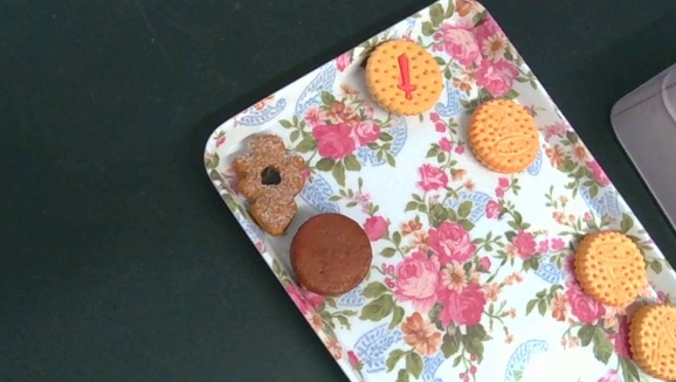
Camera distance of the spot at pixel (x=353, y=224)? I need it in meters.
The camera is 0.275 m from the spot at pixel (x=353, y=224).
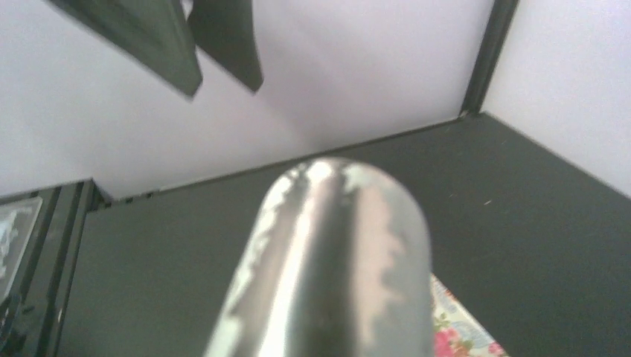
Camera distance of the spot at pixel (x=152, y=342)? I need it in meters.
The camera is 0.303 m from the spot at pixel (x=152, y=342).
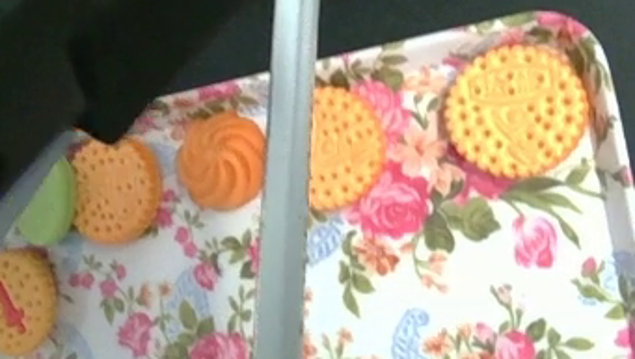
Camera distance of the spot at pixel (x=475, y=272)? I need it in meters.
The camera is 0.309 m from the spot at pixel (x=475, y=272).
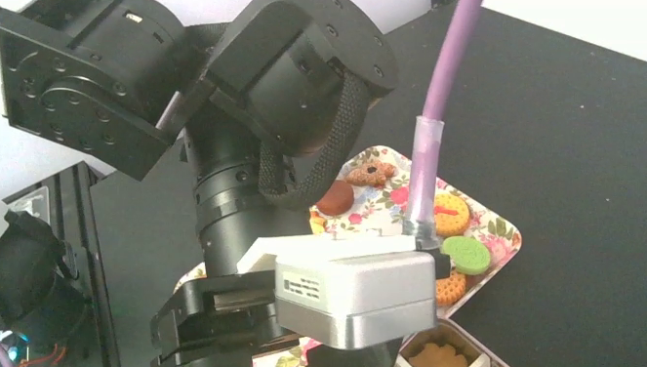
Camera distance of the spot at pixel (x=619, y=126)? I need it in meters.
The camera is 0.476 m from the spot at pixel (x=619, y=126).
